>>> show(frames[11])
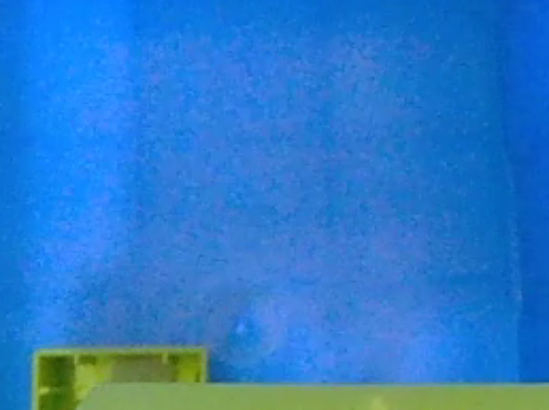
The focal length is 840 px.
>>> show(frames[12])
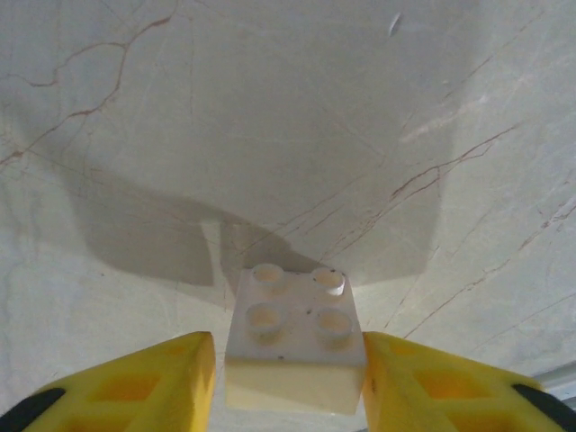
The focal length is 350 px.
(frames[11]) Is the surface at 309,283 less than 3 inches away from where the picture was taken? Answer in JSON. {"answer": false}
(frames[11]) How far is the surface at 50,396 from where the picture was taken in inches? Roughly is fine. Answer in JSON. {"answer_in": 6}
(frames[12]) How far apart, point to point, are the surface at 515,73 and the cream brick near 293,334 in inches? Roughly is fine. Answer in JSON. {"answer_in": 3}
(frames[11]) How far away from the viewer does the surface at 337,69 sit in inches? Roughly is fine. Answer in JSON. {"answer_in": 8}
